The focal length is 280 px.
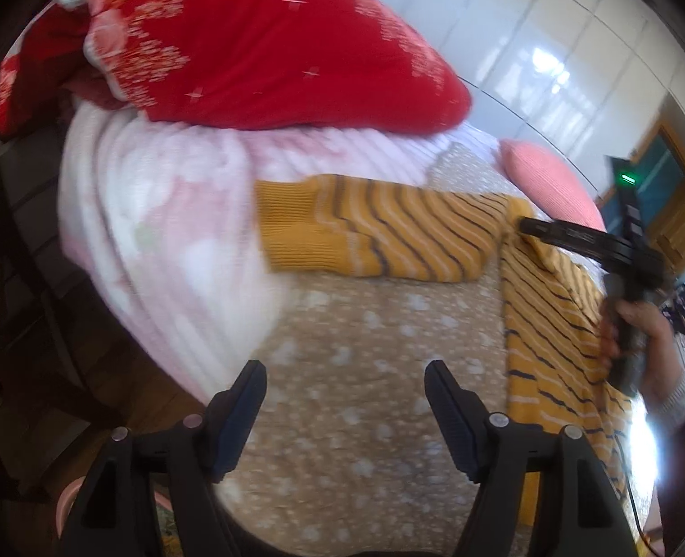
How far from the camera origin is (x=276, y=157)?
273 mm

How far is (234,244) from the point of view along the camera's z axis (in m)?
0.180

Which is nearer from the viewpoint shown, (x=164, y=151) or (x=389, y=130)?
(x=164, y=151)

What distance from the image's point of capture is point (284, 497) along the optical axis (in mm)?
120

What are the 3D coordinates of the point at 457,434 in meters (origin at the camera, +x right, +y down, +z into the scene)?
(0.037, 0.049, 0.072)

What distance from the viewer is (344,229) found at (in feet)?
0.654

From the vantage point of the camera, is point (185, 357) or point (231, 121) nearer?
point (185, 357)

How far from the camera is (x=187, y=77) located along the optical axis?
0.616 feet

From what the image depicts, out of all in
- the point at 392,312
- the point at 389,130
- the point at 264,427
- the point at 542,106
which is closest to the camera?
the point at 264,427

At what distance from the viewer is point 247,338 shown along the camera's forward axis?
0.556ft

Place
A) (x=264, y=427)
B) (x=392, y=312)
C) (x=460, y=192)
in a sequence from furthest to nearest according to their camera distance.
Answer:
(x=460, y=192)
(x=392, y=312)
(x=264, y=427)

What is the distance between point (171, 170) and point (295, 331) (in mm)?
182

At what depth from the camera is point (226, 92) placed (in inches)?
9.11

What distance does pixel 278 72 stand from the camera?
0.237 meters

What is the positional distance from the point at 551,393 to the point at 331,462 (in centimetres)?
19.5

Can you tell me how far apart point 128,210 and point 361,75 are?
31.1 cm

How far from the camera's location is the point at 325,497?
13.2 centimetres

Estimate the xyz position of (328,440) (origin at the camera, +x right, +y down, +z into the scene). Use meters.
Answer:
(-0.009, 0.100, 0.150)

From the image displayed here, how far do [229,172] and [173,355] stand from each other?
19.1cm

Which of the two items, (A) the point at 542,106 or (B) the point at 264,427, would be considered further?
(A) the point at 542,106

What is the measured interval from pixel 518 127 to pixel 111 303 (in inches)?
94.43

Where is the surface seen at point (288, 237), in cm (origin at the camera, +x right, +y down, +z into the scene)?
(-3.4, -2.7, 17.4)

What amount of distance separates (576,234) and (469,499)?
237 mm
